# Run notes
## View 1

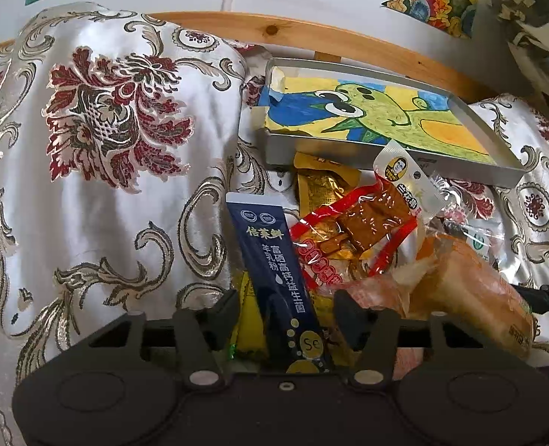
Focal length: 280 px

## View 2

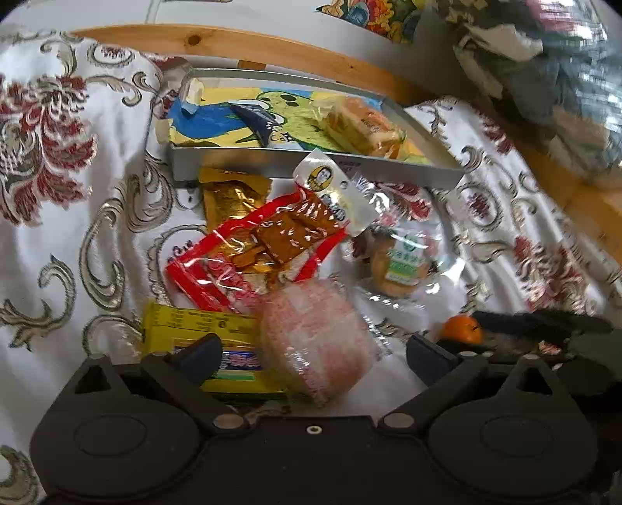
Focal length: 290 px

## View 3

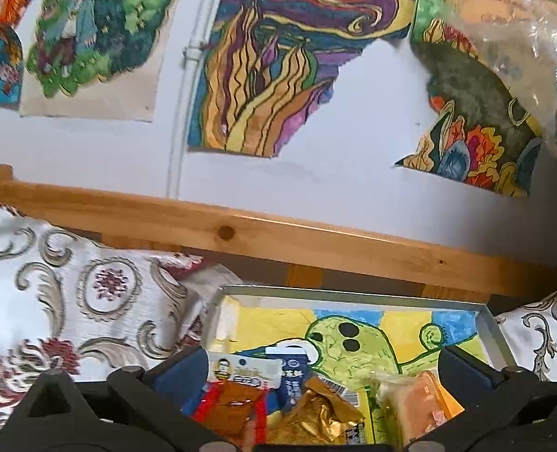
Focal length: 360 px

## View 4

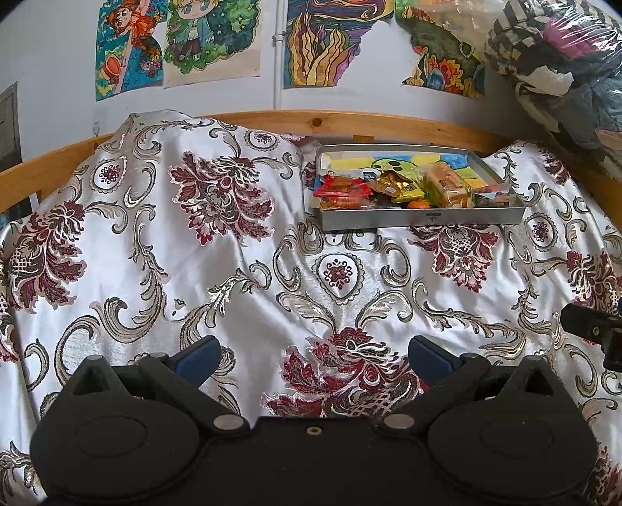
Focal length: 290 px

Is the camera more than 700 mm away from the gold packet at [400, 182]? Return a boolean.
False
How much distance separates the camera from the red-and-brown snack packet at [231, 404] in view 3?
289 mm.
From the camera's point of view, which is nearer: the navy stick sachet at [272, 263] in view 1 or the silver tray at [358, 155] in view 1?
The closer one is the navy stick sachet.
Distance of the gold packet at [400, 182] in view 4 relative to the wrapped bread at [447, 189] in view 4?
roughly 80 mm
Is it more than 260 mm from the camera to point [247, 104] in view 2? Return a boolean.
True
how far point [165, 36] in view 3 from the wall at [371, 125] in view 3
Best guess: 311 mm.
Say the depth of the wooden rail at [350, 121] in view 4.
It's 576 mm away.
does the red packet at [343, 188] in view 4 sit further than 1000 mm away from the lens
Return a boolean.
False
